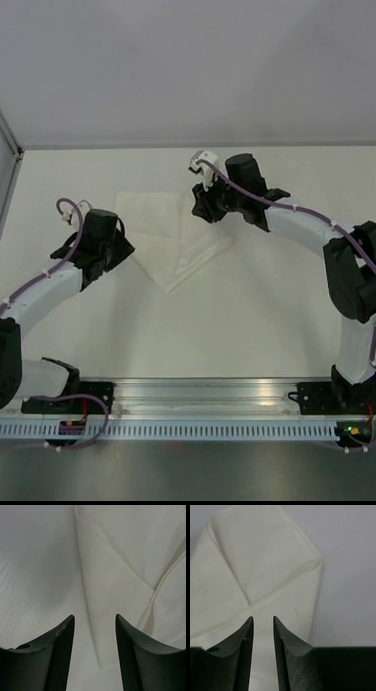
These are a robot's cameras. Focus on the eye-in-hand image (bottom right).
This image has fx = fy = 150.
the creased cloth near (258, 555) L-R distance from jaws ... left: 0.9 cm
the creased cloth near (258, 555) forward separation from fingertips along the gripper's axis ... 15.7 cm
